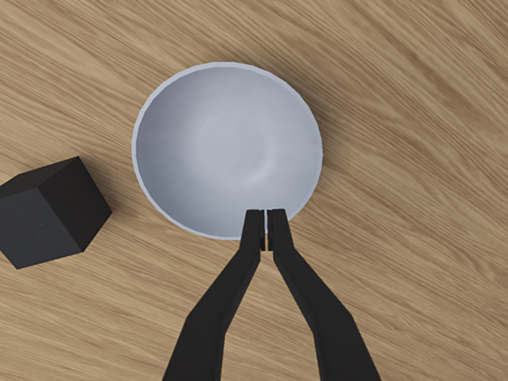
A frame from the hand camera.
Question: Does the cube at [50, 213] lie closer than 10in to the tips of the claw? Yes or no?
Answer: Yes

